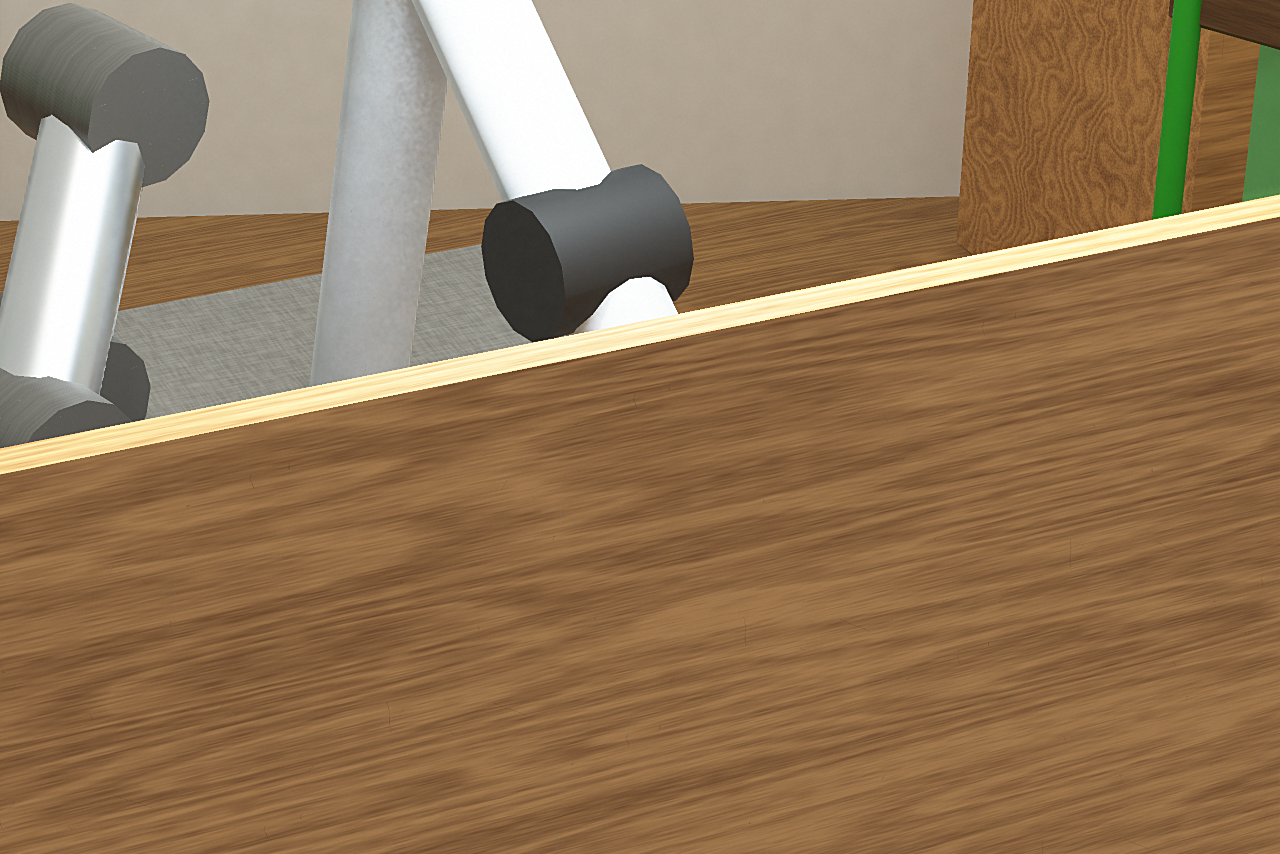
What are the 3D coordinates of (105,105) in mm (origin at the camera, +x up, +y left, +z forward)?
(193, 320, 2015)

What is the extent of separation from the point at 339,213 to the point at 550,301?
0.276 m

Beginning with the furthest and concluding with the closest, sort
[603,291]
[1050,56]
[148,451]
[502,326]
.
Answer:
[1050,56] > [502,326] > [603,291] > [148,451]

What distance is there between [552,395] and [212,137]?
3.053 m

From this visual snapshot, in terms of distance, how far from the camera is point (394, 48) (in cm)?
198.2

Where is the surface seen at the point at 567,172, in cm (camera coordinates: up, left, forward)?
(14.1, 4.0, 186.0)

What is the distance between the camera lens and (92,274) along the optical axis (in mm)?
2001

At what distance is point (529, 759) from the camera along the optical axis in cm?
146.9

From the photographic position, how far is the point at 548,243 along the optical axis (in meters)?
1.824

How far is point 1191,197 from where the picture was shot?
152.45 inches

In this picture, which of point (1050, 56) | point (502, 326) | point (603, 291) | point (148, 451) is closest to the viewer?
point (148, 451)

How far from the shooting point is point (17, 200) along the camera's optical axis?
14.394ft

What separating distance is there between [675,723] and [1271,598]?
32.3 centimetres

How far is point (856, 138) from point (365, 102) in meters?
2.509

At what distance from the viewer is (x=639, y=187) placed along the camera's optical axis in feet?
6.117

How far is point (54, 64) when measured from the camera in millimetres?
2040

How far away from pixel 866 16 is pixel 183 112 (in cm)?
242.7

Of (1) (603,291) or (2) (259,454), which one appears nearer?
(2) (259,454)

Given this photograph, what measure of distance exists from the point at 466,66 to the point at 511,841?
0.560 meters

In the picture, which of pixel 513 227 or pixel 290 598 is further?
pixel 513 227

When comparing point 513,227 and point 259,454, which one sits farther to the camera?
point 513,227

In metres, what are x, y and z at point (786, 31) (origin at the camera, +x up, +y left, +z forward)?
(0.516, -0.191, 4.389)

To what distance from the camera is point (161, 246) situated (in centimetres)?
434.0
